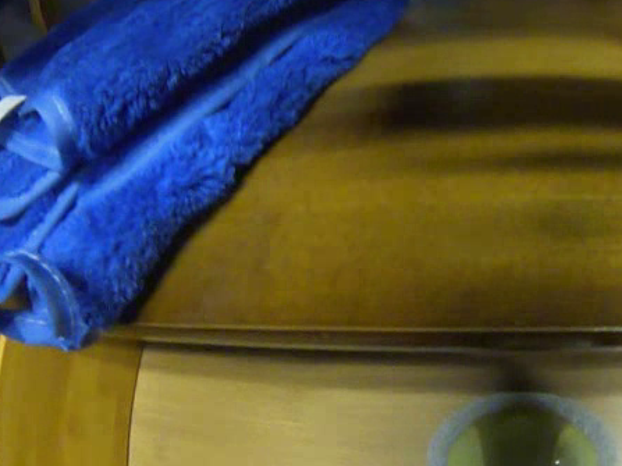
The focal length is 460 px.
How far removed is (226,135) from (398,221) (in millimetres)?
57

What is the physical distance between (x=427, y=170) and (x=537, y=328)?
49mm

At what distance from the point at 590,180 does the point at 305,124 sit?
8.0cm

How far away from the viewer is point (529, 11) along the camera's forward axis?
0.453 feet

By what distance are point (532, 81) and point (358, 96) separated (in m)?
0.048

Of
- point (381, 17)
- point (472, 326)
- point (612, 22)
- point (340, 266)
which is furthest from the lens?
point (381, 17)

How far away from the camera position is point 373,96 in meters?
0.126

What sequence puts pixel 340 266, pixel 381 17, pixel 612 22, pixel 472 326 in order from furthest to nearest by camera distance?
pixel 381 17 → pixel 612 22 → pixel 340 266 → pixel 472 326

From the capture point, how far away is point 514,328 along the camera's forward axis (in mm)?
63

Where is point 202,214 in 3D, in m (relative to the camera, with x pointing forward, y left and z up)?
(0.120, 0.030, 0.006)

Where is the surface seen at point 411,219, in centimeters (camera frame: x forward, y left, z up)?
(9.0, -2.0, 0.3)

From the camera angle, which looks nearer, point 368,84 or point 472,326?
point 472,326

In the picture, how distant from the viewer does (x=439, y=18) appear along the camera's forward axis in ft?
0.501

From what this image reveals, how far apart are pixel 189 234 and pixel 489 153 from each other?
0.253 feet

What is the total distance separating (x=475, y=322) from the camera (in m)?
0.068

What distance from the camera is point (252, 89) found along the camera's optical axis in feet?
0.404

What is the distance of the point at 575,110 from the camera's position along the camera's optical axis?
0.093m

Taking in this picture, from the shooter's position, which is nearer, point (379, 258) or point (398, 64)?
point (379, 258)

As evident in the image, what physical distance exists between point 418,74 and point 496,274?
82mm

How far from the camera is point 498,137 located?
0.313 feet

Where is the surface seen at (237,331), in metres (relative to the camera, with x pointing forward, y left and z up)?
(0.094, 0.016, -0.022)

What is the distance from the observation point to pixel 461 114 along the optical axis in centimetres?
10.6

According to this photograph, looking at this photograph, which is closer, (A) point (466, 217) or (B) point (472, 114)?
(A) point (466, 217)
